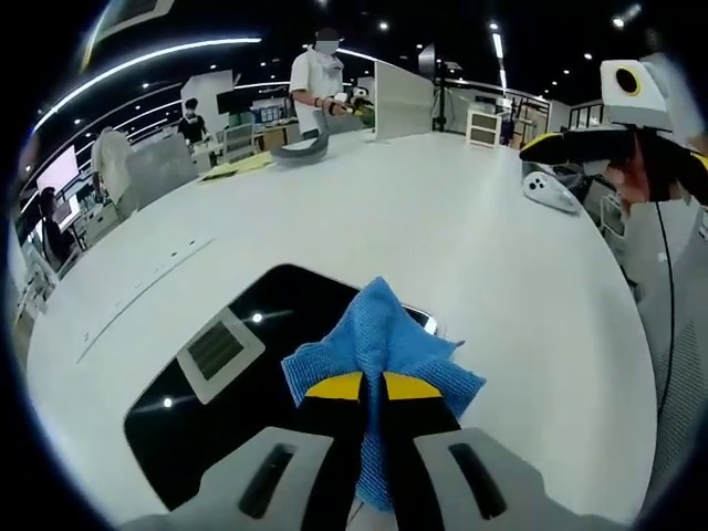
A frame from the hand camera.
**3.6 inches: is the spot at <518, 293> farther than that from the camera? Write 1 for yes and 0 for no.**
1

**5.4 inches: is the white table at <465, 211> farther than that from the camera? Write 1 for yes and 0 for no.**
1

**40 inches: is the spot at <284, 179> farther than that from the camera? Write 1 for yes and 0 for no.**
0

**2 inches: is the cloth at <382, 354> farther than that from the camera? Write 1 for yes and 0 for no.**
1

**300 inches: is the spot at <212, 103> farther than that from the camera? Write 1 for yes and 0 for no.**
0

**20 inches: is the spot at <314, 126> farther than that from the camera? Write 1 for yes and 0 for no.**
1

